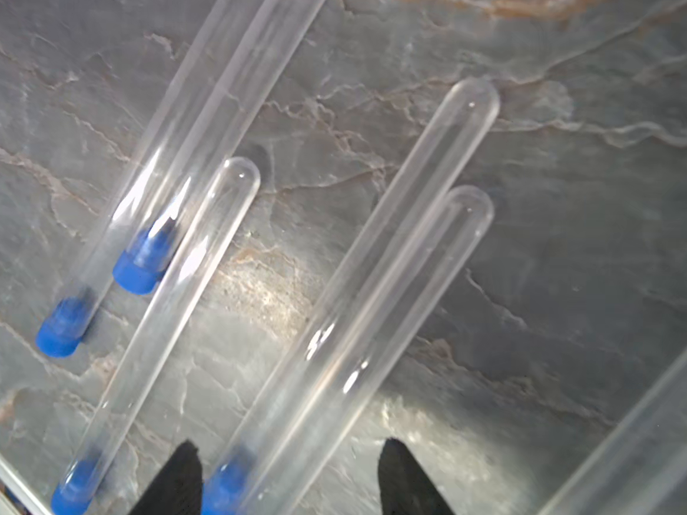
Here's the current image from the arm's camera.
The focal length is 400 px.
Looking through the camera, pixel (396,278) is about five inches away.
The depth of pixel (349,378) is five inches.
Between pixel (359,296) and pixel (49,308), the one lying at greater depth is pixel (49,308).
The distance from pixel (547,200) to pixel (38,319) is eight inches.
